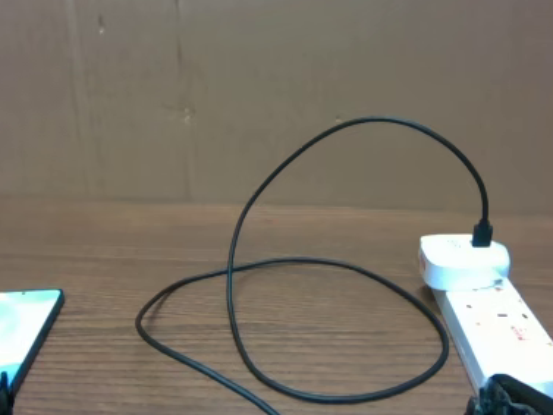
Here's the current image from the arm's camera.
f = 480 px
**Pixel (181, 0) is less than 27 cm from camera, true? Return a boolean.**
false

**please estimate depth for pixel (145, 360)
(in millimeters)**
363 mm

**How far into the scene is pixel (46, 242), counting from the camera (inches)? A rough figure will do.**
21 in

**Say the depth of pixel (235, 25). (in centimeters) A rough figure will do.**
56 cm

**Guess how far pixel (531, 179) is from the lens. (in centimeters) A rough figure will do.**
60 cm

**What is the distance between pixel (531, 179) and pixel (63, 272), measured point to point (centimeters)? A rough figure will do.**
55 cm

